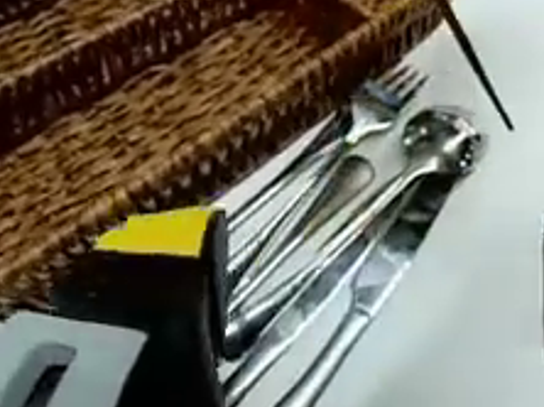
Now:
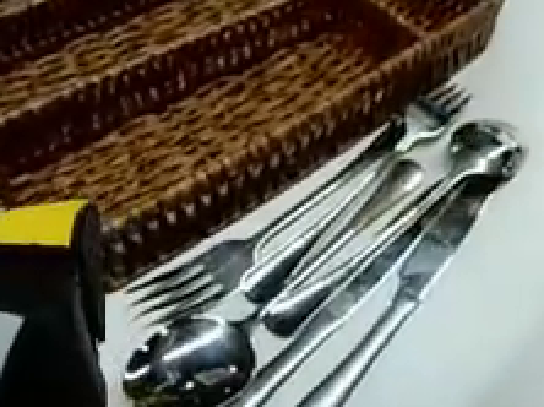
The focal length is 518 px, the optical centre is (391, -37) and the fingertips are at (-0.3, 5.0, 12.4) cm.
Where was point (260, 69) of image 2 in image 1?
[193, 55]
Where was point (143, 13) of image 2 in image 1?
out of view
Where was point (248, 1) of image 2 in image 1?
out of view
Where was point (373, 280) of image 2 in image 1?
[323, 294]
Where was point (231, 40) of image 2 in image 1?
[159, 26]
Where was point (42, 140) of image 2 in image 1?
out of view
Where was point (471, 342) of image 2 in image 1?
[430, 360]
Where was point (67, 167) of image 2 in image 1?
out of view
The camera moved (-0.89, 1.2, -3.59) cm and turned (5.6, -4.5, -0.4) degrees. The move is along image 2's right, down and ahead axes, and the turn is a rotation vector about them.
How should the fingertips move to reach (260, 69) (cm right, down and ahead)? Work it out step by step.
Same point in image 1: (193, 55)
Lens distortion: noticeable, but triangulation still works here
Corrected for the turn = (193, 55) rotated by (-5.6, 4.5, 0.4) degrees = (234, 104)
Shift in y = 104 - 69 = 35 px
Pixels from centre = 104 - (-37) = 141 px
Depth = (focal length · move down - pixels from centre · move ahead) / shift = (518 · 1.2 - 141 · (-3.59)) / 35 = (621.6 - (-506.19)) / 35 = 1127.79 / 35 = 32.2 cm
Right of the camera ≈ -8.4 cm
Down from the camera ≈ 6.9 cm
From the fingertips = (right, down, depth) - fingertips = (-8.4, 6.9, 32.2) - (-0.3, 5.0, 12.4) = (-8.1, 1.9, 19.8) cm
Between the fingers? no
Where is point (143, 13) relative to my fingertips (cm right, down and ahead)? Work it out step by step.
Same point in image 1: out of view, so can't triangulate
Depth by eye ≈ 33.1 cm
Right of the camera ≈ -17.3 cm
Down from the camera ≈ 3.5 cm
From the fingertips = (right, down, depth) - fingertips = (-17.3, 3.5, 33.1) - (-0.3, 5.0, 12.4) = (-17.0, -1.5, 20.7) cm
Between the fingers? no
